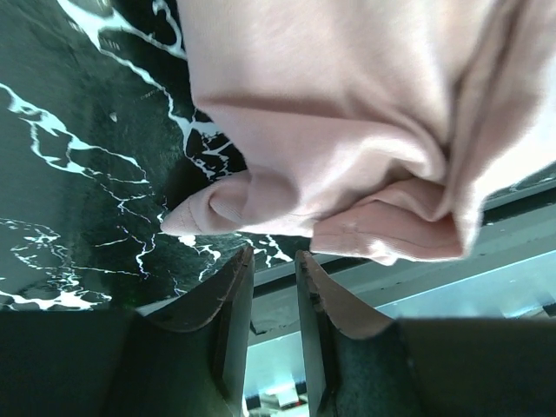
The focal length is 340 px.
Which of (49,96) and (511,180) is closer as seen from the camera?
(49,96)

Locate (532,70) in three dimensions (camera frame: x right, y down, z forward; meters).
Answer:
(0.080, -0.044, 0.106)

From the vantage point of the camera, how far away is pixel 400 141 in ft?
0.415

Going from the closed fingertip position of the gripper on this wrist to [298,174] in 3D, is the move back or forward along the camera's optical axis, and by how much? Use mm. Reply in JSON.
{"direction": "back", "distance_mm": 40}

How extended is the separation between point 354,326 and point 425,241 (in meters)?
0.098

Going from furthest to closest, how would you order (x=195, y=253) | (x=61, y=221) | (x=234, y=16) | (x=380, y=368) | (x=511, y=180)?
(x=195, y=253) → (x=61, y=221) → (x=511, y=180) → (x=234, y=16) → (x=380, y=368)

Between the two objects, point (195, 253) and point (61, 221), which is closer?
point (61, 221)

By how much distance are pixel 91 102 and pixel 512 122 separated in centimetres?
14.0

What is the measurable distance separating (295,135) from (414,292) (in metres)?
0.310

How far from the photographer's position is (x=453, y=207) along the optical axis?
0.463 feet

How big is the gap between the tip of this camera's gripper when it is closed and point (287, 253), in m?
0.079

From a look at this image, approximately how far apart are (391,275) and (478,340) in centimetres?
28.9

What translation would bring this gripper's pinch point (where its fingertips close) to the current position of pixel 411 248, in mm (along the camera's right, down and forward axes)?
(63, -3, 6)

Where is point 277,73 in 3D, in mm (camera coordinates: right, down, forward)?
(-1, -42, 104)

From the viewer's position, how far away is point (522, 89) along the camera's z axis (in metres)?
0.109

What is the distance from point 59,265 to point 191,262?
6.9 cm

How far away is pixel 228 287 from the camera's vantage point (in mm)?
96

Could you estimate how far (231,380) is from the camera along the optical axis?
87 millimetres

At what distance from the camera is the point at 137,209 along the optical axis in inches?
6.12

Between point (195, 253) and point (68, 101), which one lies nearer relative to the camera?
point (68, 101)

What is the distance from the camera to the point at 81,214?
14.8 centimetres

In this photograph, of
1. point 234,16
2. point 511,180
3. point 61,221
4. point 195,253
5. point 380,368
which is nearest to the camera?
point 380,368

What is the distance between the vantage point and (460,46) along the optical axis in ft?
0.362

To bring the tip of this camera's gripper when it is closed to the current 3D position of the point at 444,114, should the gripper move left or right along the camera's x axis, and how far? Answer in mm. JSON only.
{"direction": "right", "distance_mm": 65}

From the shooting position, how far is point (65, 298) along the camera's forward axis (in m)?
0.202

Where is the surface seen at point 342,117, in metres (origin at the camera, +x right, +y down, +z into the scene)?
(0.023, -0.034, 0.123)
